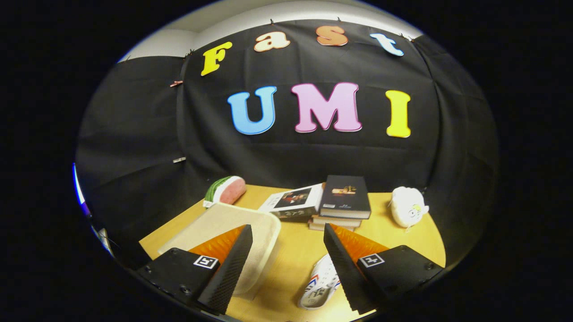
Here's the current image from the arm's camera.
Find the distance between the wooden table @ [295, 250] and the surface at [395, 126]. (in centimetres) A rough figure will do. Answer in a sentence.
I get 85 centimeters.
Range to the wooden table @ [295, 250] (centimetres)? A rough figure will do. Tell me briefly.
40 centimeters from the camera.
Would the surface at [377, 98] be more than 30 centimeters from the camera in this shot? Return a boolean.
True
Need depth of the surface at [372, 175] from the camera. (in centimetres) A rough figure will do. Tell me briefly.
77 centimeters or so.
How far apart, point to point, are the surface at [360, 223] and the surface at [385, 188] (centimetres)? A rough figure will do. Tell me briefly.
Roughly 52 centimeters.
